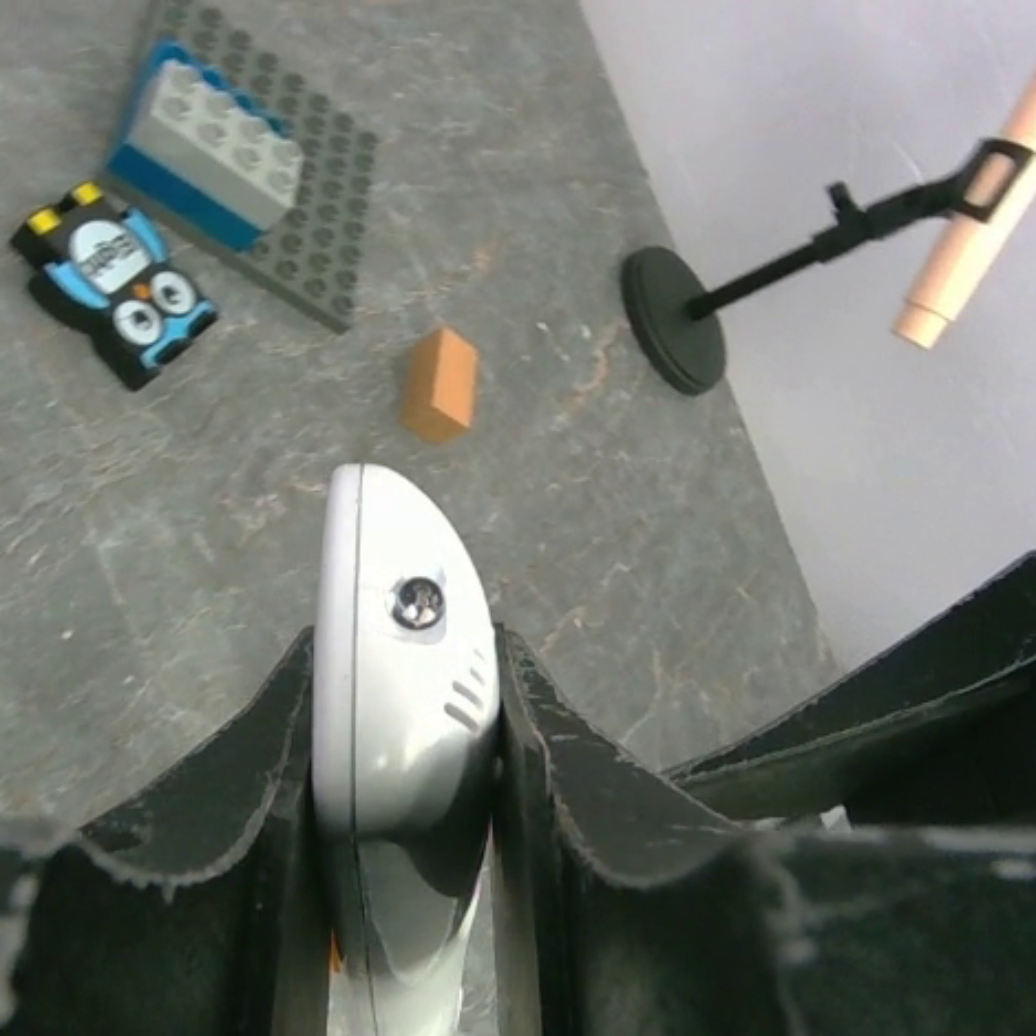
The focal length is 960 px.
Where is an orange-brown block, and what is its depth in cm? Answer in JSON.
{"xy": [445, 363], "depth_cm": 46.4}
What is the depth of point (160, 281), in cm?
36.5
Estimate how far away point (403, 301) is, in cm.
49.5
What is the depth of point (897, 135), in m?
0.699
